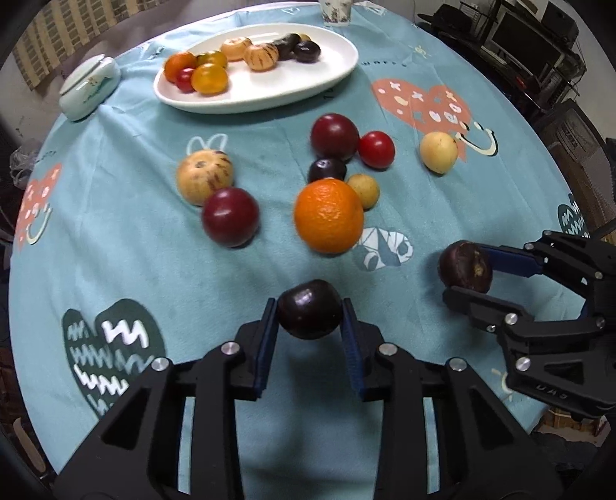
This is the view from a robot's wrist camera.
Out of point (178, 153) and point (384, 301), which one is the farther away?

Point (178, 153)

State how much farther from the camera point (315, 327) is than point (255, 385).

~4.2 cm

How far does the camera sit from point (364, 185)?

~15.8 cm

